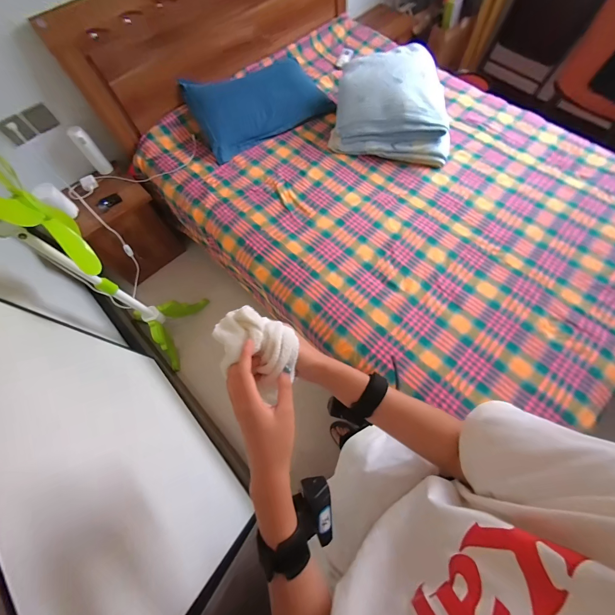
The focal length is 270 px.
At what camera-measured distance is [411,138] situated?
117.9 centimetres

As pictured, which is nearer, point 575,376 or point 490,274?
point 575,376

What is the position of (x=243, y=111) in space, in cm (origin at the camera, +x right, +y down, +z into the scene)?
(-29.2, -88.8, 123.6)

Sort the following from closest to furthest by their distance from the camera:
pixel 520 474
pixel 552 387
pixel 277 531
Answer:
1. pixel 520 474
2. pixel 277 531
3. pixel 552 387

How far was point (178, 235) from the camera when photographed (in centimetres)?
156.2

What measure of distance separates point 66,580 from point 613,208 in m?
1.773

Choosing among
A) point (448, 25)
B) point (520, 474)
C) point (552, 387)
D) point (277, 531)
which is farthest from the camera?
point (448, 25)

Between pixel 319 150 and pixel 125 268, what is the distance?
1160 millimetres

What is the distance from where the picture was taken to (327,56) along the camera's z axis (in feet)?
4.940

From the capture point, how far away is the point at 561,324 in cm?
89.9

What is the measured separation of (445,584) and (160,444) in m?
0.758

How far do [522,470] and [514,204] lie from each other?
3.919 feet

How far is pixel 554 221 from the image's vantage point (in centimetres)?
102.9

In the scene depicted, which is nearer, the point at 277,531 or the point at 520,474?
the point at 520,474

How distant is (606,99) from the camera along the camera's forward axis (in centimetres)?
136.9

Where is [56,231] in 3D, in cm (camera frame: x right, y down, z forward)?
(-65.0, -19.6, 70.7)

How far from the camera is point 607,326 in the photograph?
877mm

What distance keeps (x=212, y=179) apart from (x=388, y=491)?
1.302 meters

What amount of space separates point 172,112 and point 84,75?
354 mm

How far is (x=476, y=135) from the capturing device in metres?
1.248

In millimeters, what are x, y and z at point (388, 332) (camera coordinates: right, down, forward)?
(270, 84, 905)

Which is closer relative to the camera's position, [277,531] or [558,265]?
[277,531]

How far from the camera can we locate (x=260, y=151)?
4.291ft
